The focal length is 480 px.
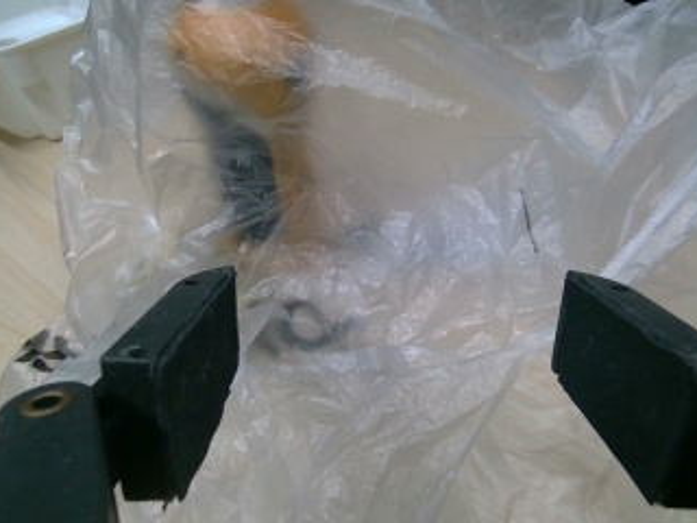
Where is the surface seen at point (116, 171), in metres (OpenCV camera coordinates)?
(-0.105, -0.041, 0.214)

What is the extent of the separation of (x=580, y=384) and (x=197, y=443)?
72mm

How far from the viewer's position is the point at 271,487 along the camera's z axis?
0.180 m

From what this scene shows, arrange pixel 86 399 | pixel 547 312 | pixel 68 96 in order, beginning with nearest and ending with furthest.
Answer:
pixel 86 399
pixel 547 312
pixel 68 96

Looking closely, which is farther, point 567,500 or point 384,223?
point 384,223

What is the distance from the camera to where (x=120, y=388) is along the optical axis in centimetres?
6.5

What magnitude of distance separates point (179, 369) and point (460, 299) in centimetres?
17.5

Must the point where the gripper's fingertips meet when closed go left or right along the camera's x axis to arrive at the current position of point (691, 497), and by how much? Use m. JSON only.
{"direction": "right", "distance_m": 0.041}

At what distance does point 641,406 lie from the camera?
0.240ft

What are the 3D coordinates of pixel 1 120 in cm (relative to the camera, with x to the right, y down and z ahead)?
(-26.4, -10.7, 35.8)

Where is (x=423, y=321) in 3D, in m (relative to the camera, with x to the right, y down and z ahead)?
(0.035, 0.028, 0.223)

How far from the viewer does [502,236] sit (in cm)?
23.5

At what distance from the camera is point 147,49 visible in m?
0.186

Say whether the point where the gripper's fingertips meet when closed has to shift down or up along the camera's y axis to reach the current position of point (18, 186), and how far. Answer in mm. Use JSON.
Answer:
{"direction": "up", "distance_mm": 59}

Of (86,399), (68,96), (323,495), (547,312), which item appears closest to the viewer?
(86,399)

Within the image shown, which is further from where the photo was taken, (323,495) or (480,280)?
(480,280)

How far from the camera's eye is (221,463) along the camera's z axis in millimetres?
185

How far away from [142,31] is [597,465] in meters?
0.246

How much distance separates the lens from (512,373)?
7.83 inches

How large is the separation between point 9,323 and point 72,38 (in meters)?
0.204

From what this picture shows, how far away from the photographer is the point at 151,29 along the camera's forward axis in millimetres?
182

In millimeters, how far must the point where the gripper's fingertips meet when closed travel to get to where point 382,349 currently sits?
104

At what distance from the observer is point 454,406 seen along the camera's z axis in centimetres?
19.4

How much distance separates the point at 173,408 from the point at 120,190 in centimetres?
17.7

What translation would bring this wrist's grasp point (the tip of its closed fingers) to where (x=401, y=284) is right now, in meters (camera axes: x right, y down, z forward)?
(0.017, 0.005, 0.121)

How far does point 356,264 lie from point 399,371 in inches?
2.39

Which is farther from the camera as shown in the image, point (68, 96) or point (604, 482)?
point (68, 96)
